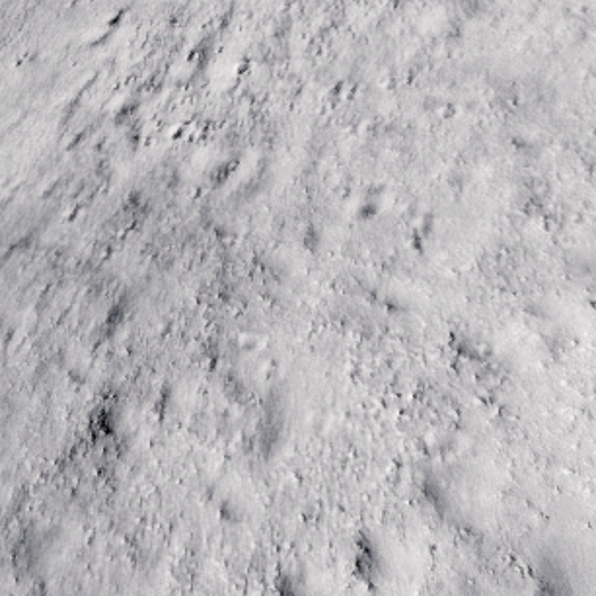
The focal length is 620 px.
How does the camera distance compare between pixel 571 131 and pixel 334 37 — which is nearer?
pixel 571 131

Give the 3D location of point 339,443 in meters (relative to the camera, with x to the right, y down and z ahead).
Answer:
(0.50, 2.02, 9.42)

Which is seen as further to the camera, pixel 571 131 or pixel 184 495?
pixel 571 131

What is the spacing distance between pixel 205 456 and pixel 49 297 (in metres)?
5.50

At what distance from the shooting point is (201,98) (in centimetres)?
1611

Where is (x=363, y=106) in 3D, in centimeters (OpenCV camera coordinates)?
(137, -437, 1415)

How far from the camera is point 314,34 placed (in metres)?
16.5

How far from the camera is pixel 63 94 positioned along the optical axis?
17861mm

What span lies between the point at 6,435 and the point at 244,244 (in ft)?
18.9

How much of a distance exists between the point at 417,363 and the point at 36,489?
6.40 m

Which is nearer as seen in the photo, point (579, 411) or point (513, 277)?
point (579, 411)

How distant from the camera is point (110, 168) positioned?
50.0ft

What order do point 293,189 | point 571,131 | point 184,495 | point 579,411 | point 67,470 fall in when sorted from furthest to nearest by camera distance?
1. point 293,189
2. point 571,131
3. point 67,470
4. point 184,495
5. point 579,411

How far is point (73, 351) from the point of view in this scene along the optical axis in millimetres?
11715

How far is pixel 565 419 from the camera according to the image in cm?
878

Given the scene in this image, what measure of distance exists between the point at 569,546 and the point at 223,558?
413 centimetres

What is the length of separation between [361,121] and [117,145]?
253 inches

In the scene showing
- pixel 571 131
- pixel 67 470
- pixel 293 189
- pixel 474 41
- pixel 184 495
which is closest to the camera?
pixel 184 495

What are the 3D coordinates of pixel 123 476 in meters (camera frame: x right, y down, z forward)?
(-2.82, 2.79, 9.86)

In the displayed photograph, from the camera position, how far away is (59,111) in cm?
1732

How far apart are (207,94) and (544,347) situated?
1070 cm

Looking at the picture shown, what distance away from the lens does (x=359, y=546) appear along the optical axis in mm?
8463

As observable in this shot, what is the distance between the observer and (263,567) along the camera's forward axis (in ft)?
28.1
